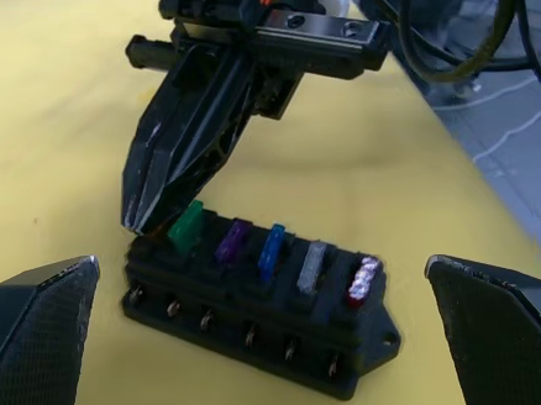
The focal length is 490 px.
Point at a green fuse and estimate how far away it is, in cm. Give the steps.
Location: (187, 226)
Opposite edges: (174, 246), (202, 212)
Size in pixels = √((202 − 174)² + (246 − 212)²) = 44 px
Physical size ≈ 1.6 cm
Distance from the camera = focal length × physical size / size in pixels = 490 × 1.6 / 44 = 17.8 cm
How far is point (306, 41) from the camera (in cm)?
16.1
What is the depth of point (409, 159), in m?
0.248
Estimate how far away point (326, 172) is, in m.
0.242
